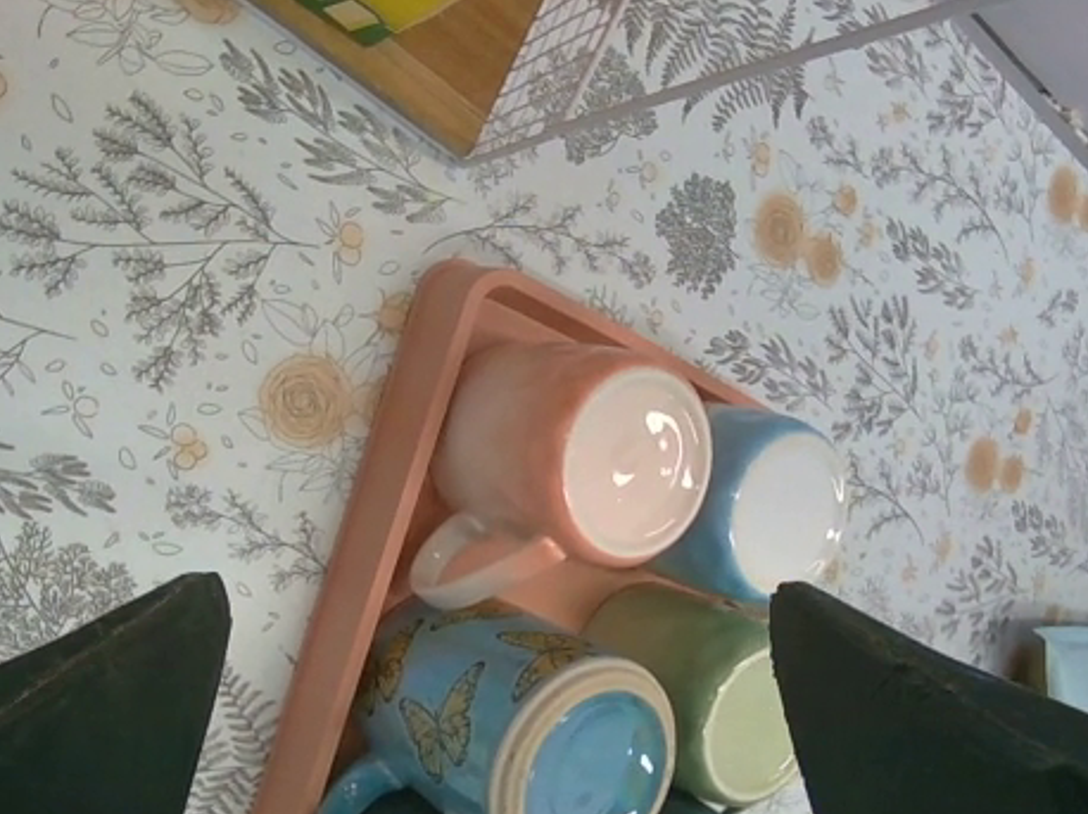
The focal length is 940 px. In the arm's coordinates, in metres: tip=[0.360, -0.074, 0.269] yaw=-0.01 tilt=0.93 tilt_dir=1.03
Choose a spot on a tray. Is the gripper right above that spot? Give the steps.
Tray: pixel (466, 307)
Going straight down, the gripper lands at: (134, 468)
Gap right in the picture ≈ 0.121 m
Gap up in the picture ≈ 0.063 m
Picture right, in the arm's axes = (cos(yaw), sin(yaw)) = (cos(-0.01), sin(-0.01)) = (1.000, -0.010)
Picture up, in the arm's axes = (-sin(yaw), cos(yaw)) = (0.010, 1.000)
Move = gap right · picture right + gap up · picture up = 0.121 · (1.000, -0.010) + 0.063 · (0.010, 1.000) = (0.122, 0.062) m
Target = tip + move = (0.360, -0.074) + (0.122, 0.062) = (0.482, -0.012) m
Distance to move = √(0.122² + 0.062²) = 0.137 m
Lined up (within 0.02 m)? 0.137 ≥ 0.02, so no
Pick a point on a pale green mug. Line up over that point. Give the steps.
Pale green mug: pixel (704, 646)
Going straight down, the gripper lands at: (134, 468)
Gap right in the picture ≈ 0.210 m
Gap up in the picture ≈ -0.080 m
Picture right, in the arm's axes = (cos(yaw), sin(yaw)) = (cos(-0.01), sin(-0.01)) = (1.000, -0.010)
Picture up, in the arm's axes = (-sin(yaw), cos(yaw)) = (0.010, 1.000)
Move = gap right · picture right + gap up · picture up = 0.210 · (1.000, -0.010) + (-0.080) · (0.010, 1.000) = (0.209, -0.082) m
Target = tip + move = (0.360, -0.074) + (0.209, -0.082) = (0.569, -0.156) m
Distance to move = √(0.209² + (-0.082)²) = 0.225 m
Already lined up (within 0.02 m)? 0.225 ≥ 0.02, so no
